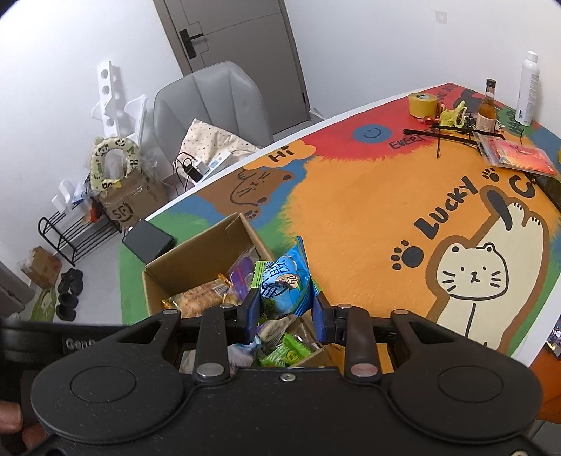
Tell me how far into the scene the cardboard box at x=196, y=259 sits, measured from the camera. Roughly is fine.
33 centimetres
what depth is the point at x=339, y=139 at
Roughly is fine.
56 centimetres
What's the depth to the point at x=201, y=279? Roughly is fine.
35 centimetres
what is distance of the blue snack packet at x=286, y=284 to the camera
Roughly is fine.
13 centimetres
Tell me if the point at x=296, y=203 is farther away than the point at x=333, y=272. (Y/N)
Y
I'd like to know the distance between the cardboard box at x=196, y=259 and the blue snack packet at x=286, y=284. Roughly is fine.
24 centimetres
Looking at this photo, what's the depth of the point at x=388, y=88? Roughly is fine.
109 centimetres
